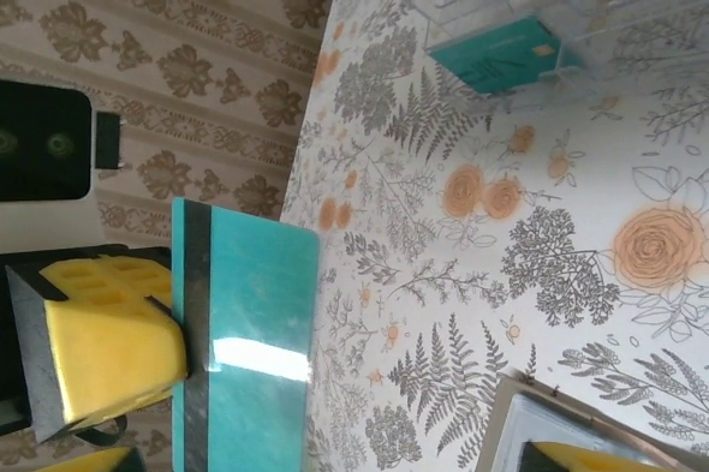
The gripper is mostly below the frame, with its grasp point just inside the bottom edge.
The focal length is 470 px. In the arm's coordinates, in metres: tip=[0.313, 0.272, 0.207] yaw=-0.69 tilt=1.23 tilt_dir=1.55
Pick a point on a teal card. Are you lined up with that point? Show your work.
Teal card: pixel (248, 360)
Where the gripper would land, going straight down: right of the picture
Offset right in the picture ≈ -0.013 m
Offset up in the picture ≈ 0.023 m
Picture right, in the arm's axes = (cos(yaw), sin(yaw)) = (cos(-0.69), sin(-0.69)) = (0.771, -0.637)
Picture up, in the arm's axes = (-sin(yaw), cos(yaw)) = (0.637, 0.771)
Move = offset right * picture right + offset up * picture up = -0.013 * (0.771, -0.637) + 0.023 * (0.637, 0.771) = (0.005, 0.026) m
New position = tip + move = (0.313, 0.272) + (0.005, 0.026) = (0.318, 0.298) m
Length of the move = sqrt(0.005^2 + 0.026^2) = 0.026 m
Lined up (within 0.02 m)? 0.026 >= 0.02, so no
